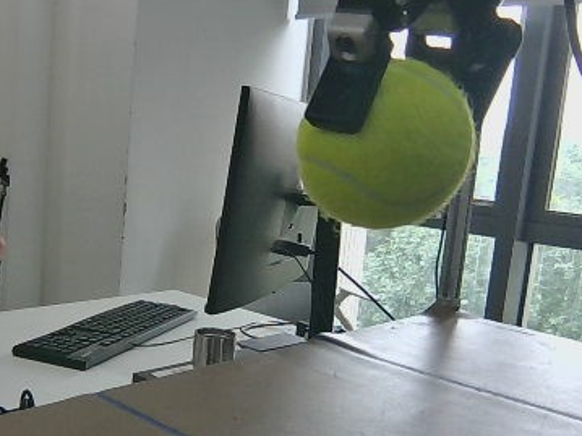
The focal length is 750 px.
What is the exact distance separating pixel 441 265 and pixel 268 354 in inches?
19.76

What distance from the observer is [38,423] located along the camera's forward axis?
26.58 inches

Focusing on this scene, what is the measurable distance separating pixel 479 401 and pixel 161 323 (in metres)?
0.692

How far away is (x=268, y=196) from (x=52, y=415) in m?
0.539

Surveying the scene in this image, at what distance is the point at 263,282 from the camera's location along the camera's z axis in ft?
3.944

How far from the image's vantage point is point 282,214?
122.1cm

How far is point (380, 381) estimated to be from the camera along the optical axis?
0.935 meters

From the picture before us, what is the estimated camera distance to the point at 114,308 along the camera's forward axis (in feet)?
4.899

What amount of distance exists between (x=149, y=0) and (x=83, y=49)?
0.282 meters

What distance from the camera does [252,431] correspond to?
72.2cm

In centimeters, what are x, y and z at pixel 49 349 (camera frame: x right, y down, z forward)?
(-39.0, 21.2, 117.7)

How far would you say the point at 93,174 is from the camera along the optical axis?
8.116 ft

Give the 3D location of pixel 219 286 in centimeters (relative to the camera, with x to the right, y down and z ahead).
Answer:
(-9.9, 9.5, 104.3)

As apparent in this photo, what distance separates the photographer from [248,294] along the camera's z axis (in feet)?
3.757

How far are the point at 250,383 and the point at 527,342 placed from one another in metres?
0.548

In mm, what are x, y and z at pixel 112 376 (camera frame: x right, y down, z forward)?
(-275, 245, 1133)

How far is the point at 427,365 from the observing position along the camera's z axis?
103.1cm
